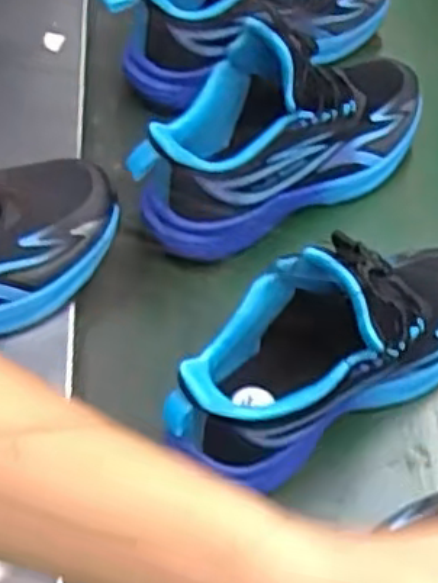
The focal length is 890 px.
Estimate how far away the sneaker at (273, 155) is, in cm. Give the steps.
Edge pixels: (375, 56), (182, 259)
True size across the line of sight ≈ 19.9 cm
Size in the image = √((375 - 182)² + (259 - 56)²) = 280 px
Distance = focal length · true size / size in the image = 890 · 19.9 / 280 = 63.3 cm
